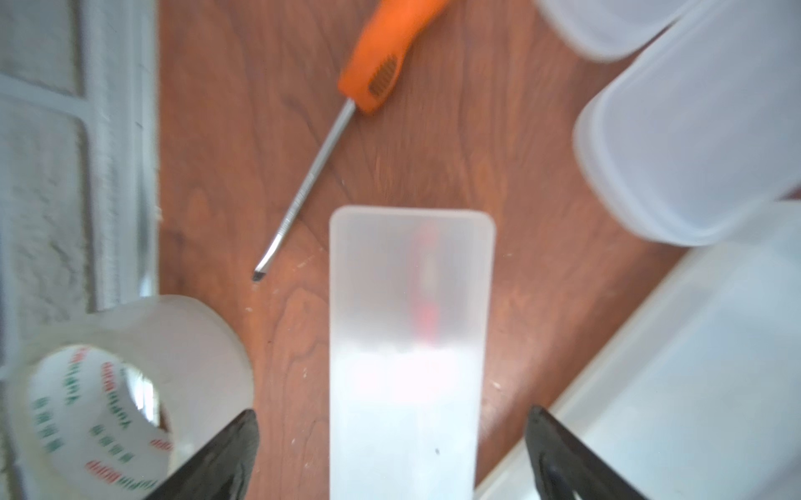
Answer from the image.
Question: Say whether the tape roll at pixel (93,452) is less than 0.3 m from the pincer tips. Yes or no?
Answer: yes

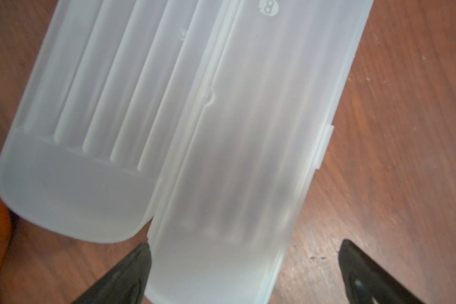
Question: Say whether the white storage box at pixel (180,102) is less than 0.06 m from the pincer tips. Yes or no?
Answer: no

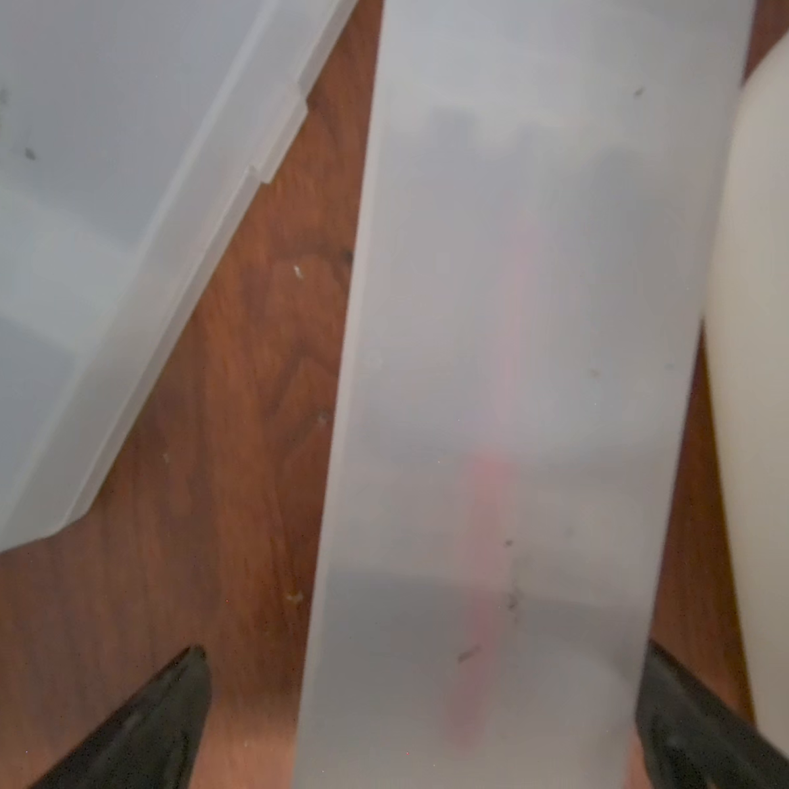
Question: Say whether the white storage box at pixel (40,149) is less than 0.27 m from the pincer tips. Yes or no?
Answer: yes

